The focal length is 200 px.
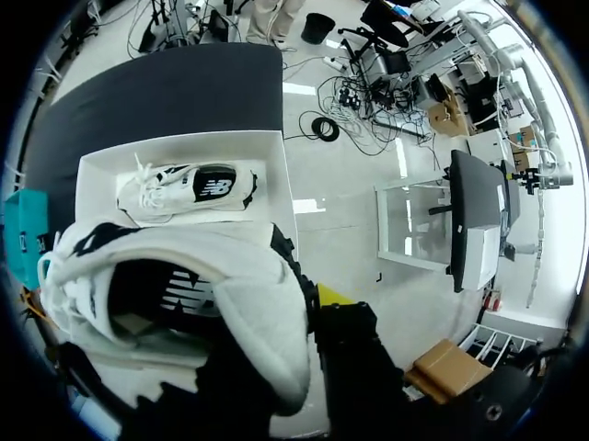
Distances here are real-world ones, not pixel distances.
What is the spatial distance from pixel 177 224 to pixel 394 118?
1.71 meters

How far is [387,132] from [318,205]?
94.4 centimetres

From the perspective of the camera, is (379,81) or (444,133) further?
(444,133)

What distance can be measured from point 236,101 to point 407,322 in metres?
2.19

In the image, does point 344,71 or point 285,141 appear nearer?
point 285,141

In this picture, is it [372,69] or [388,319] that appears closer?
[372,69]

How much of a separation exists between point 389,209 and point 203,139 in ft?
4.61

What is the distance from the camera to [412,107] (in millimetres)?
1441

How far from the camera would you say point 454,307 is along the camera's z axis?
1.89m

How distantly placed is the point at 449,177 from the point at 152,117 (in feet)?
3.89

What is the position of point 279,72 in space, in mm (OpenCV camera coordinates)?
(-51, -382, 407)

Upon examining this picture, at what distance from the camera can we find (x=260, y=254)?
0.09m

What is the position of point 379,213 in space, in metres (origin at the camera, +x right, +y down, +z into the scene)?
(0.611, -0.021, 1.379)

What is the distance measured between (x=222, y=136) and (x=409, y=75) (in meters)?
1.82

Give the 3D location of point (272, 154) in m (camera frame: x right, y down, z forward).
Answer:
(-0.047, -0.112, 0.339)

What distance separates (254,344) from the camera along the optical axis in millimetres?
62

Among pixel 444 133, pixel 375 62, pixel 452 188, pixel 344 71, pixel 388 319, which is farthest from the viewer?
pixel 444 133

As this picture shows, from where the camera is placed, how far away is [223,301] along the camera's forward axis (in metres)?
0.07

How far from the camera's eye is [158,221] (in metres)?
0.32

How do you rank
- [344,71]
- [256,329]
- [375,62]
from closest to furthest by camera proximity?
[256,329]
[375,62]
[344,71]

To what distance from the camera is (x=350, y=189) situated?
1339 millimetres

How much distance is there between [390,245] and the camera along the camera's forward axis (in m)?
1.36

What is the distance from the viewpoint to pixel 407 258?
1.13 m
